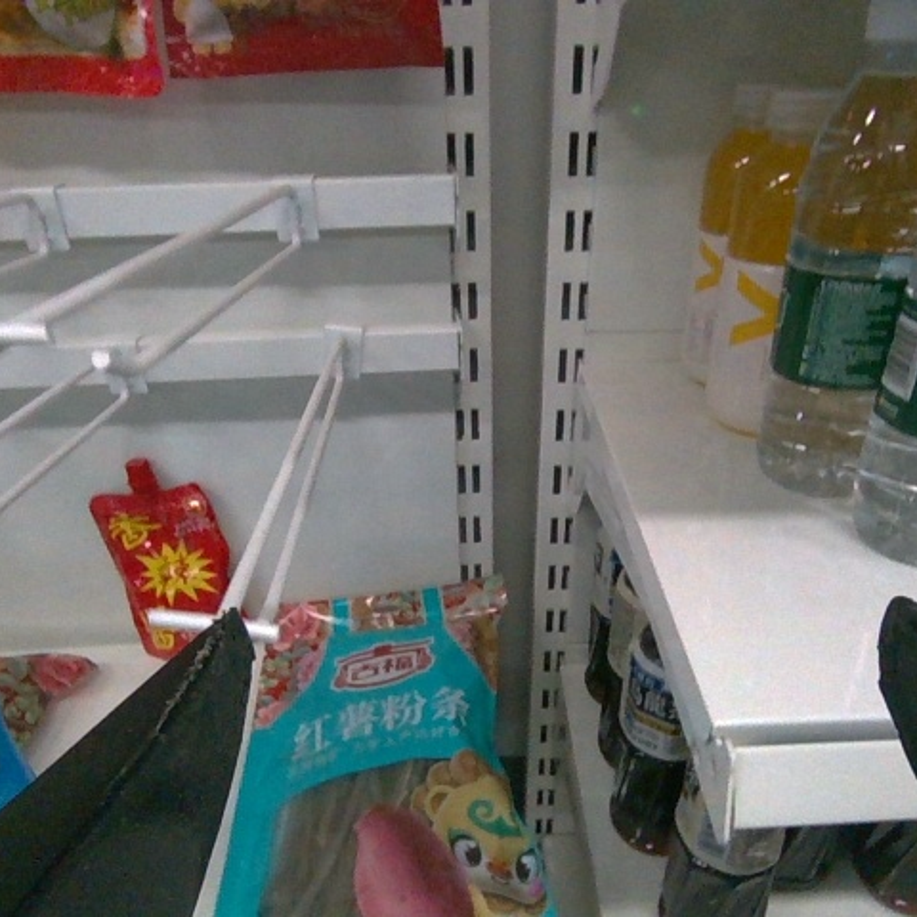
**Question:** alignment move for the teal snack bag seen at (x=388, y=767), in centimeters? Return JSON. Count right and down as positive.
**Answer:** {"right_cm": -7.4, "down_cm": 34.6}

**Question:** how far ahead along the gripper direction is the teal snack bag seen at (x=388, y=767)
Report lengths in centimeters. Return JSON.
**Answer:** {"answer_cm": 26.1}

